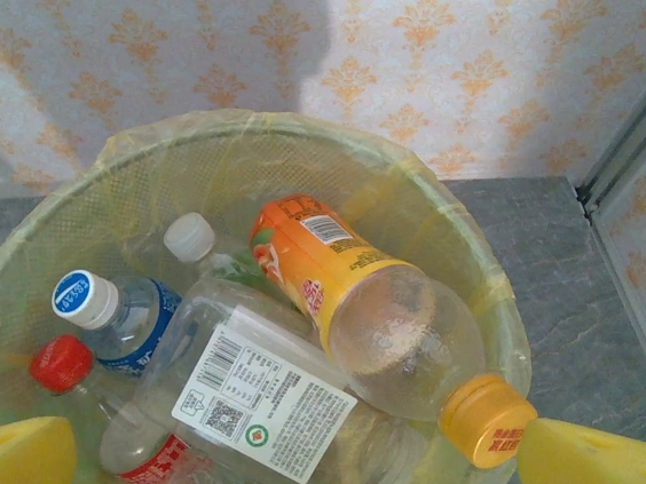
To wedge a folded napkin into the gap between the orange-capped juice bottle at (401, 334) and the Pocari Sweat bottle at (124, 314), which side of the orange-capped juice bottle at (401, 334) should it go against, from the camera's view: left or right?
A. right
B. left
B
To tow the Pocari Sweat bottle at (124, 314) toward the nearer side edge of the picture, do you pull it left?
A. no
B. yes
B
